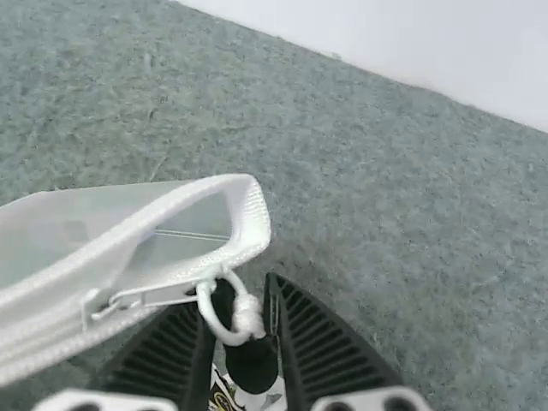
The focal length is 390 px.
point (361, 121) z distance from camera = 41.4 cm
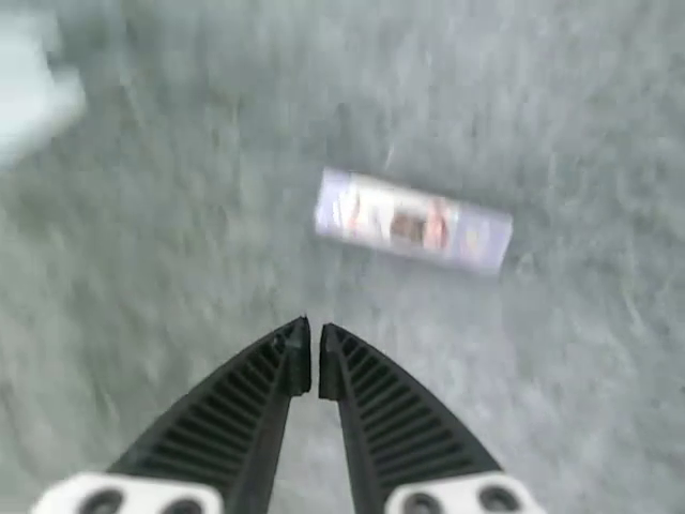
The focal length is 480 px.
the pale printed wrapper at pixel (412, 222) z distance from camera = 15.5 cm
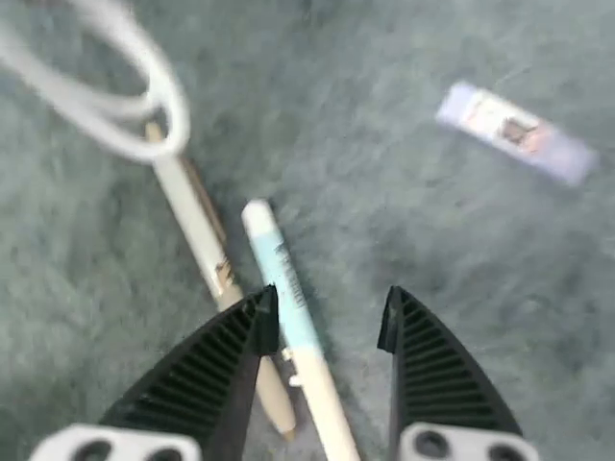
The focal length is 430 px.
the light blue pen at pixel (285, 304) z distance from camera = 18.0 cm
